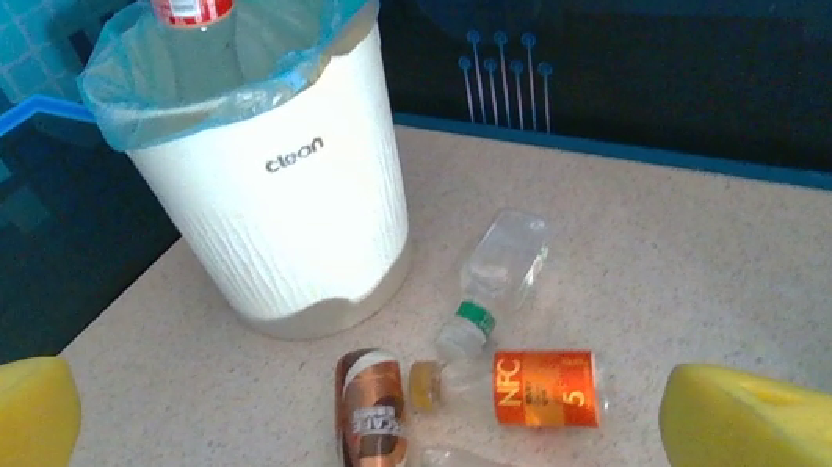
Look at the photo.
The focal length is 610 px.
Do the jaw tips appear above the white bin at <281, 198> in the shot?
No.
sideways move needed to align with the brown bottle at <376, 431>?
Maybe 0.4 inches right.
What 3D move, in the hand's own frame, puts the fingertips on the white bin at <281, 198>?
Move the gripper 2.8 inches left, 6.8 inches down and 14.4 inches forward.
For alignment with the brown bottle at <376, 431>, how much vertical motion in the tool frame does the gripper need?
Should be 12.6 inches down.
